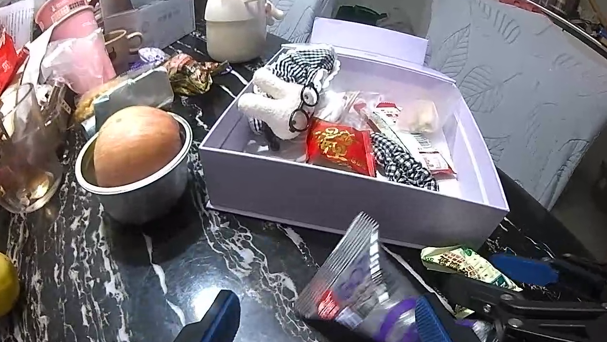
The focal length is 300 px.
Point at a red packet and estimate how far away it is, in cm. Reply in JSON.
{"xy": [341, 147], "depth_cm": 24.2}
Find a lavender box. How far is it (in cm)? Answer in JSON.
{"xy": [326, 199], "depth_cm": 19.7}
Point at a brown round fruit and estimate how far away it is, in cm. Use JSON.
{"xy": [137, 159], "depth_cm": 16.1}
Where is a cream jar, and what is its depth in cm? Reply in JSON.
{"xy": [234, 14], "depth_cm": 32.9}
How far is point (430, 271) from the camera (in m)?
0.210
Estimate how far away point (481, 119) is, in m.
0.493
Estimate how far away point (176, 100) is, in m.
0.321
